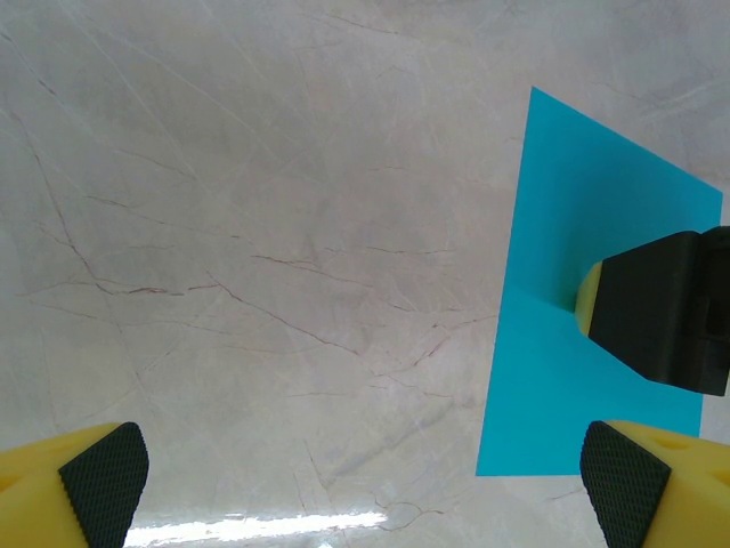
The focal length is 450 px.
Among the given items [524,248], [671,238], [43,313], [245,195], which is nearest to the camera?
[43,313]

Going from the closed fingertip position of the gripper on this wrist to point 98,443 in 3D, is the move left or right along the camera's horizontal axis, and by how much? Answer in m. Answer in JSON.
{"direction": "left", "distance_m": 0.047}

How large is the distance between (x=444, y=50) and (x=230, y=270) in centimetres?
13.4

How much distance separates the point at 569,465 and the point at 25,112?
0.28 m

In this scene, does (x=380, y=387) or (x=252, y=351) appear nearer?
(x=252, y=351)

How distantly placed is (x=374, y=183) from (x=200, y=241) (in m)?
0.07

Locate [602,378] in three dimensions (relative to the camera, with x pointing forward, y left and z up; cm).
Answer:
(24.6, -13.5, -5.7)

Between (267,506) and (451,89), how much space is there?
0.18 m

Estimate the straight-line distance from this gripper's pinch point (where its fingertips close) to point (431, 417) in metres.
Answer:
0.11

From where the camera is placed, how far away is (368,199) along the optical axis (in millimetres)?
179

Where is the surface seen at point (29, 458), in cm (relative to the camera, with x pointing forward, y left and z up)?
(7.3, 5.5, -3.0)

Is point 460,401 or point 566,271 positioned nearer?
point 460,401

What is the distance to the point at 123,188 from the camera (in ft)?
0.46

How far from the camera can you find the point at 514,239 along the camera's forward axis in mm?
216

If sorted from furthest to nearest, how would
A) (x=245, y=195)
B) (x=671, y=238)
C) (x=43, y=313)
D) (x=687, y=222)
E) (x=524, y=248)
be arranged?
(x=687, y=222) → (x=524, y=248) → (x=671, y=238) → (x=245, y=195) → (x=43, y=313)

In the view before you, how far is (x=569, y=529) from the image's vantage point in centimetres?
23.3

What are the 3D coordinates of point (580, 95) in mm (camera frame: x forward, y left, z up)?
(238, -119, 97)

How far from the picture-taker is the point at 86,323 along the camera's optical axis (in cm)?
13.4

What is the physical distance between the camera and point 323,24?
0.560 ft

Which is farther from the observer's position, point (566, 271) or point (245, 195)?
point (566, 271)

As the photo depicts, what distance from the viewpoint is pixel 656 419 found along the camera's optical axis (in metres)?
0.27

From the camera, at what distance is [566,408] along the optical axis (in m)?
0.23

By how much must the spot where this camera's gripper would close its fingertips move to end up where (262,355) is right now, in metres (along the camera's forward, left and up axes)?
(0.067, 0.035, 0.007)

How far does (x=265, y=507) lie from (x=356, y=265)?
0.310 feet

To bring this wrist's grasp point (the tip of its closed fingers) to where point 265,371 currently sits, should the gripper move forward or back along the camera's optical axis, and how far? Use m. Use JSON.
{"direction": "forward", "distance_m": 0.067}

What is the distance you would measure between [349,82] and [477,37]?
0.244 feet

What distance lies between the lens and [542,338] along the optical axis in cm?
22.4
